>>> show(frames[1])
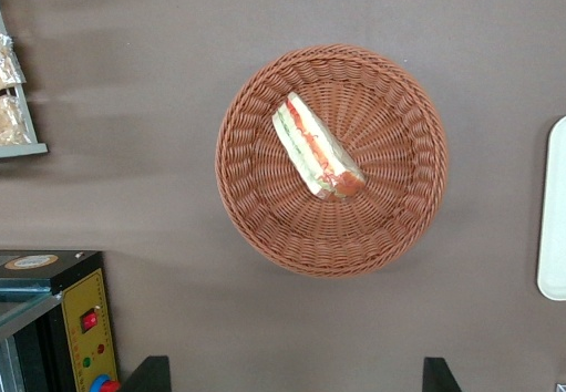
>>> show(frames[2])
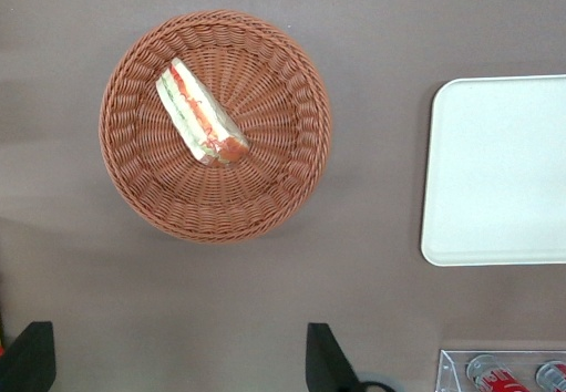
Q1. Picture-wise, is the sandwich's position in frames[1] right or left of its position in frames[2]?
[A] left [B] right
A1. [B] right

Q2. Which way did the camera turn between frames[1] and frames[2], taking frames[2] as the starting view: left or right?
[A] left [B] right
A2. [A] left

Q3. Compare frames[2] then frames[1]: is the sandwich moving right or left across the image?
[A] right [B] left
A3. [A] right

